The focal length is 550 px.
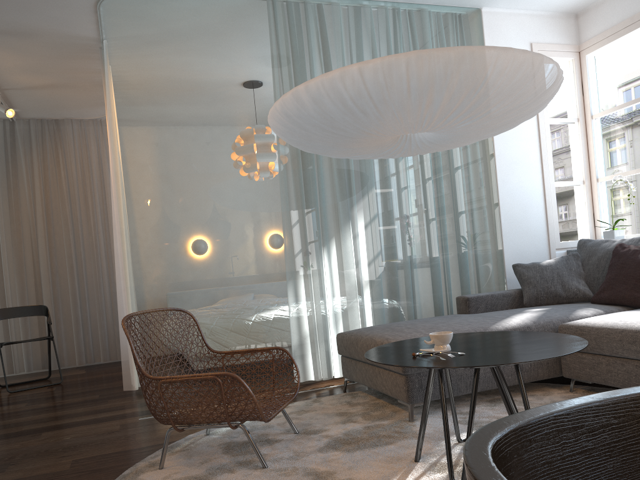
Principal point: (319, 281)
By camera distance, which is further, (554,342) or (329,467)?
(329,467)

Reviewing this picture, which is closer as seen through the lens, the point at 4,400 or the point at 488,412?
the point at 488,412

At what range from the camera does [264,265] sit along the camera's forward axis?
12.4 feet

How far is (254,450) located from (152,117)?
2290mm

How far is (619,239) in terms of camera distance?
387 cm

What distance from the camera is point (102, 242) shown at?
6218 mm

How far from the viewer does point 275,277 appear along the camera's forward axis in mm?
3813

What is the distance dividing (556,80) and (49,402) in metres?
4.16

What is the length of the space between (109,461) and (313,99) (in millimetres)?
1969

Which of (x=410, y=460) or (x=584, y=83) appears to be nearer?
(x=410, y=460)

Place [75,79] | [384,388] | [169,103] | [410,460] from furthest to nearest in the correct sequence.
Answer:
1. [75,79]
2. [169,103]
3. [384,388]
4. [410,460]

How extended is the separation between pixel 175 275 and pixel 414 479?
2.15 m

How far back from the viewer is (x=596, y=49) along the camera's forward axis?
4530mm

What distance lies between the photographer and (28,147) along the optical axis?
238 inches

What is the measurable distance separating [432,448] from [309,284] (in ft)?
5.70

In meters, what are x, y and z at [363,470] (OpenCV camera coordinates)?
(0.17, 0.76, 2.22)

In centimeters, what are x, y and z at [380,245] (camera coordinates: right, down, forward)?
(45, -26, 408)

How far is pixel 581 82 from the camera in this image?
4711mm

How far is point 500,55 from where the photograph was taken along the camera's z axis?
2.18 m

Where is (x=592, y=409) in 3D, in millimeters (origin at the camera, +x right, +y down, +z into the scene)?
(267, 125, 543)

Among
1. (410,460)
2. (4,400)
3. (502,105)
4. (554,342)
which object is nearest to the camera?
(554,342)

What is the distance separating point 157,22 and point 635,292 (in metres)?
3.45

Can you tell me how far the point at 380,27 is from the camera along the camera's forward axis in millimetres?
4103
